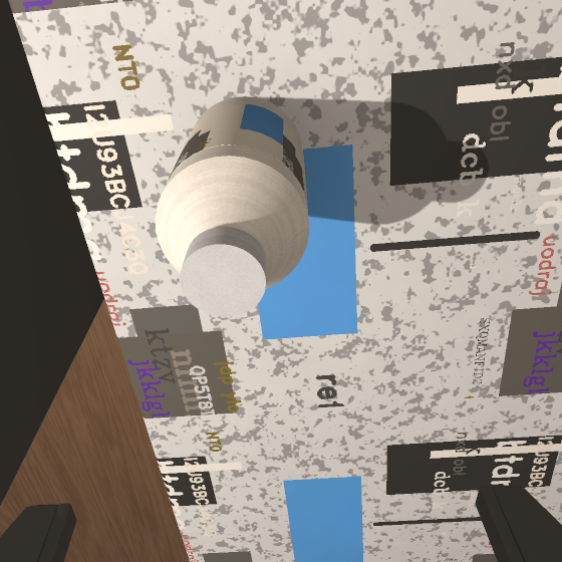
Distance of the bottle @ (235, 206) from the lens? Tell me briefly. The depth of the bottle @ (235, 206) is 19.9 centimetres.
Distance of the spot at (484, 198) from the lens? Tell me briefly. The depth of the spot at (484, 198) is 31.3 centimetres.
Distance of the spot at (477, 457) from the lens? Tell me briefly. The depth of the spot at (477, 457) is 43.0 centimetres.
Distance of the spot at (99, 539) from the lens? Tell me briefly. The depth of the spot at (99, 539) is 186.6 centimetres.
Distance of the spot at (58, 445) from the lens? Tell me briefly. The depth of the spot at (58, 445) is 161.5 centimetres.
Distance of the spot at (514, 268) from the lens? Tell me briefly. The depth of the spot at (514, 268) is 33.7 centimetres.
